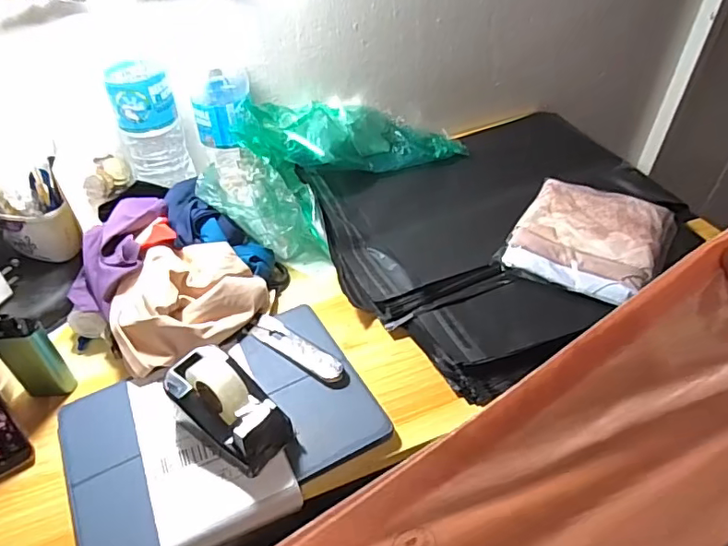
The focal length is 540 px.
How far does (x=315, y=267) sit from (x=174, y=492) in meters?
0.27

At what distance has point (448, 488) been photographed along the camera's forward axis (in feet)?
0.70

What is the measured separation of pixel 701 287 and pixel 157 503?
1.187 ft

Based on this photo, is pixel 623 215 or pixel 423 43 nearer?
pixel 623 215

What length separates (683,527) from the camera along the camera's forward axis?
0.24 m

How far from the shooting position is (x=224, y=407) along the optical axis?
1.296ft

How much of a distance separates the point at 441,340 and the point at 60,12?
1.501ft

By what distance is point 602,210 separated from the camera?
1.867ft

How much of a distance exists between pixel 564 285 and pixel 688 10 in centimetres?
54.4

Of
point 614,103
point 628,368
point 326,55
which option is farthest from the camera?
point 614,103

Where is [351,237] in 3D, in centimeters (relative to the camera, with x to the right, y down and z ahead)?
(-1.4, -3.8, 57.0)

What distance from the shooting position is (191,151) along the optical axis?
1.895 feet

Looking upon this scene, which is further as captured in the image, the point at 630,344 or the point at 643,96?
the point at 643,96

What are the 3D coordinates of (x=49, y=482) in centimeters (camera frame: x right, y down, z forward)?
(-25.0, 16.7, 40.7)

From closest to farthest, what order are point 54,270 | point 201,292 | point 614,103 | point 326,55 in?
1. point 201,292
2. point 54,270
3. point 326,55
4. point 614,103

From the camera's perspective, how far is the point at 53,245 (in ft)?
1.75

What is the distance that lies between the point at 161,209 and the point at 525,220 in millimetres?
367

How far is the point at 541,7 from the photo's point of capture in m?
0.69

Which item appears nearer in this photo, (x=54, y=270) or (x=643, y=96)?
(x=54, y=270)

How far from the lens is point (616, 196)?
1.938 ft

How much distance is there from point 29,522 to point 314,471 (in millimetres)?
217

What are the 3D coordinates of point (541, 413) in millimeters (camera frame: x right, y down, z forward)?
(70, 56, 219)

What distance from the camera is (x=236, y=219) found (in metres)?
0.52
